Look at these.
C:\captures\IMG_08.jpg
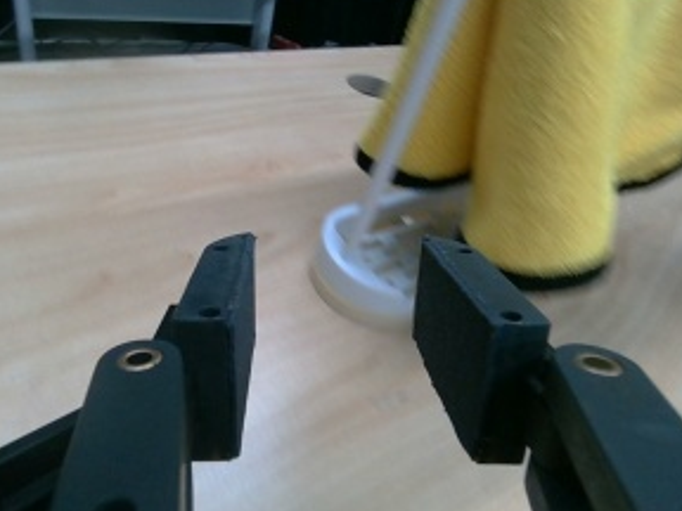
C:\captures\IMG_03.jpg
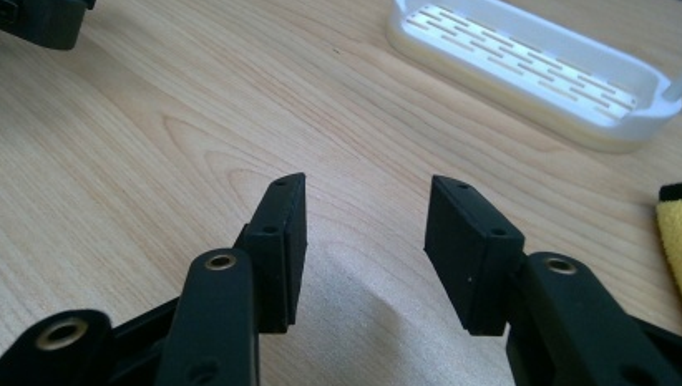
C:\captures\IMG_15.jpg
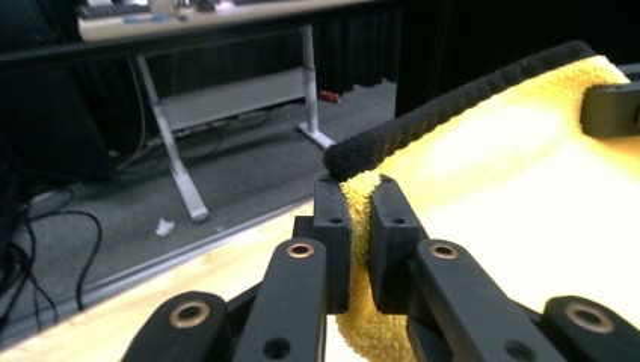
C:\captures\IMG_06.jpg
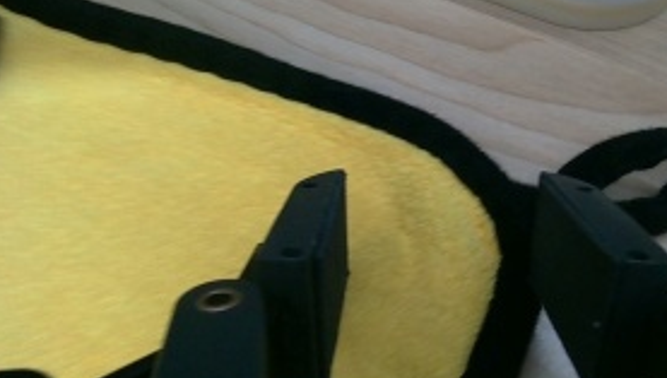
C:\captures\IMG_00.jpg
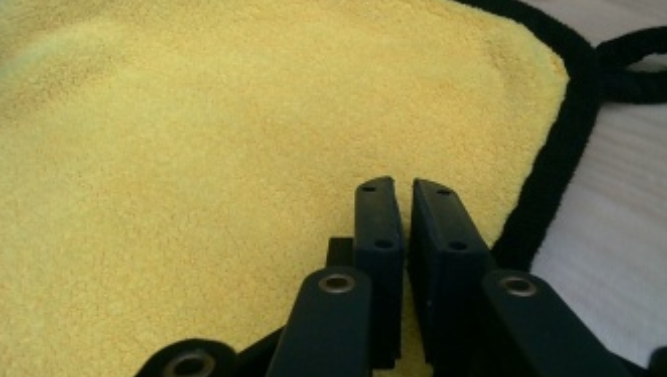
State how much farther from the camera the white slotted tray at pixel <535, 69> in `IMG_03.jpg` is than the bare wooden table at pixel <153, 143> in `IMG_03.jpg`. 2.4 in
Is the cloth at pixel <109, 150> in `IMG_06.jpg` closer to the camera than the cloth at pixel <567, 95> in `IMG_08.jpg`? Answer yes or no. yes
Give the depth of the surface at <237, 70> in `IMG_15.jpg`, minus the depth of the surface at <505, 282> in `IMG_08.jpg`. 67.1 in
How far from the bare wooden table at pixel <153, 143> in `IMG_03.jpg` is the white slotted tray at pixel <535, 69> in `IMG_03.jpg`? 8.3 in
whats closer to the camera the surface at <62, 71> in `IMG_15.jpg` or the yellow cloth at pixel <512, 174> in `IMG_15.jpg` the yellow cloth at pixel <512, 174> in `IMG_15.jpg`
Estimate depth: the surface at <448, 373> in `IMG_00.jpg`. 3.1 in
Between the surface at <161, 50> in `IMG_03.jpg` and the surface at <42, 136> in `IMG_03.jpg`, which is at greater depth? the surface at <161, 50> in `IMG_03.jpg`
